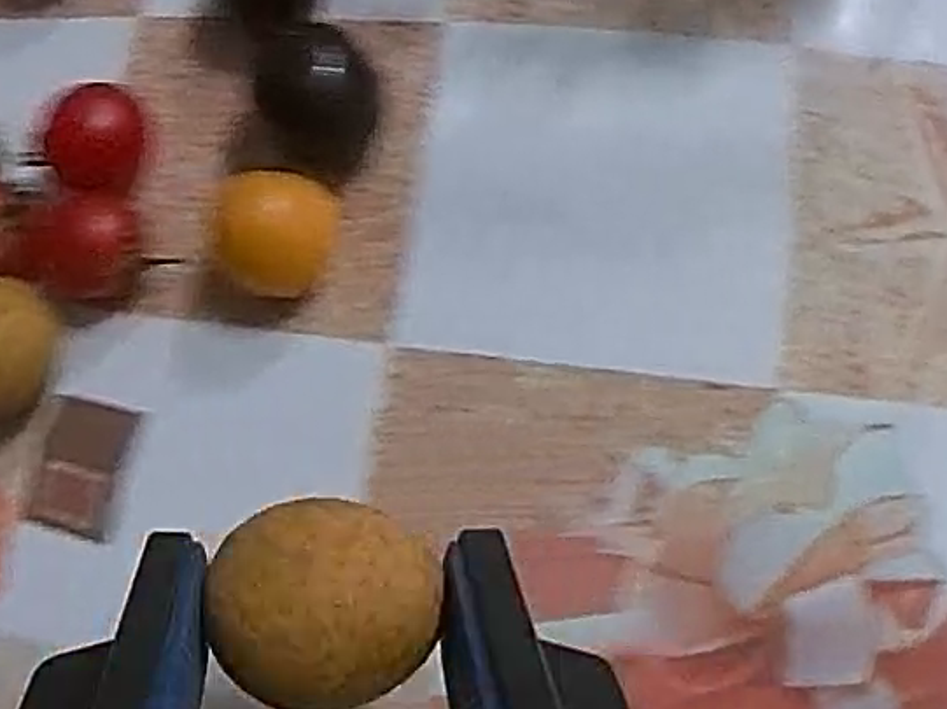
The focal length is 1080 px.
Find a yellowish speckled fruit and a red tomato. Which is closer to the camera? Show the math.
Yellowish speckled fruit: at (321, 590), depth ≈ 10.9 cm
Red tomato: at (97, 133), depth ≈ 19.5 cm
Comparison: 10.9 < 19.5
Closer to the camera: yellowish speckled fruit
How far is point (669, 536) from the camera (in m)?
0.163
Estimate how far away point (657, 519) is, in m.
0.164
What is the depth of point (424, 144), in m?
0.195
